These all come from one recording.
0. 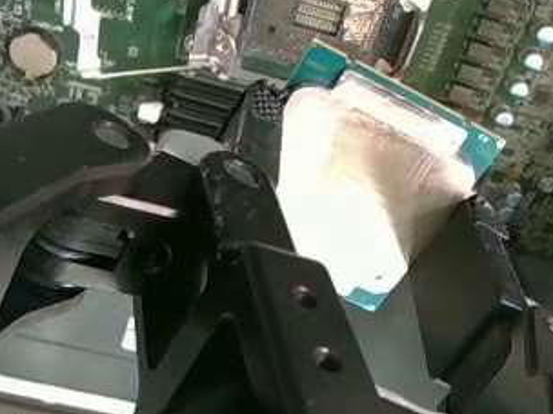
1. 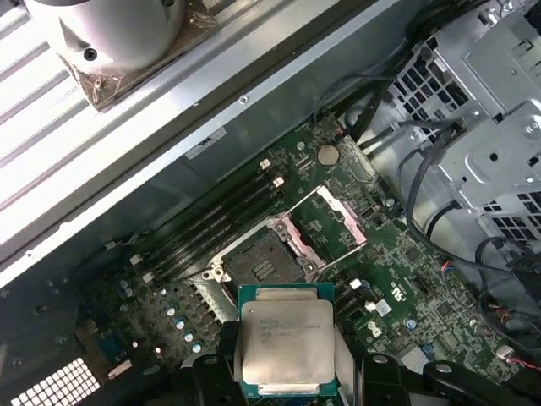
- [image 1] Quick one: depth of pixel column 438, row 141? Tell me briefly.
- 25.3 cm or so.
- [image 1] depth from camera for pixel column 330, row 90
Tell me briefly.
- It's roughly 28.8 cm from the lens.
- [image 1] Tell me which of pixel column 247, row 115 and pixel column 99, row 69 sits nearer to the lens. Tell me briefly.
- pixel column 247, row 115
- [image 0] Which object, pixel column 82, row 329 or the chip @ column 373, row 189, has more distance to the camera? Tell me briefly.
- I'd go with pixel column 82, row 329.
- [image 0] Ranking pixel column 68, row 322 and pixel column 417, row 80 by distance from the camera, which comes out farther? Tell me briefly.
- Pixel column 417, row 80, I'd say.
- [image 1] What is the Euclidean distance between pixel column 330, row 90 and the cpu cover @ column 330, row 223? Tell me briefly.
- I get 12.1 cm.
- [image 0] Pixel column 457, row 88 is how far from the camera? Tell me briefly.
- It's roughly 30.9 cm from the lens.
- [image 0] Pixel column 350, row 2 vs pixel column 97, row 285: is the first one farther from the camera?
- Yes
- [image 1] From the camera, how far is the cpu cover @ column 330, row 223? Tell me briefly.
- Close to 31.9 cm.
